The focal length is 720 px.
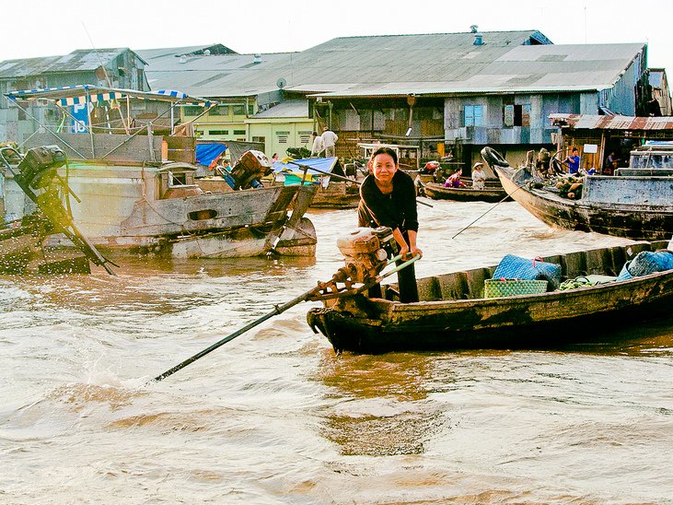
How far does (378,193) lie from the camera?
585 cm

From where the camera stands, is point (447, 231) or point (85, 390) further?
point (447, 231)

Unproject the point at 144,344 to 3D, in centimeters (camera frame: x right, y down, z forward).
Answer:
(-195, 93, 743)

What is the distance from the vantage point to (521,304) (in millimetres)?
6185

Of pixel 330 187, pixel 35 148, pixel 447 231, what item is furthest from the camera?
pixel 330 187

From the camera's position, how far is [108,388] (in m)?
5.63

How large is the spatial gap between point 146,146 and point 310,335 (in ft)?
24.0

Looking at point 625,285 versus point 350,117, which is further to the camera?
point 350,117

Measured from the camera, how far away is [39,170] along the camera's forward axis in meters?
9.96

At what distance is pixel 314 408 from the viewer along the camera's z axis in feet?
17.0

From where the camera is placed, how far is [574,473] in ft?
12.7

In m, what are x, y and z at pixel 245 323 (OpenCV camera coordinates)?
(-1.03, 0.80, 8.22)

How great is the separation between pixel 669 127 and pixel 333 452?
21085 millimetres

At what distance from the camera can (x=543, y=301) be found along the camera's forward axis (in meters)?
6.25

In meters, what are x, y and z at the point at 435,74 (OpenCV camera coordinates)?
(4.33, -7.83, 31.53)

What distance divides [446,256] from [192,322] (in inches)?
257

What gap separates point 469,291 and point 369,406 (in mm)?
2714

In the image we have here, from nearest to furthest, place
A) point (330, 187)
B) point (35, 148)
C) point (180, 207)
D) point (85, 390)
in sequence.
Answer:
1. point (85, 390)
2. point (35, 148)
3. point (180, 207)
4. point (330, 187)

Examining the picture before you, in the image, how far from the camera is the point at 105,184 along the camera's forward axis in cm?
1295

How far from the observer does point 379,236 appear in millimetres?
5789

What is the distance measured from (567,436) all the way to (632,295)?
112 inches

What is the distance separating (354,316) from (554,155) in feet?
61.7

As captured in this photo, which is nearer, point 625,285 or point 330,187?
point 625,285
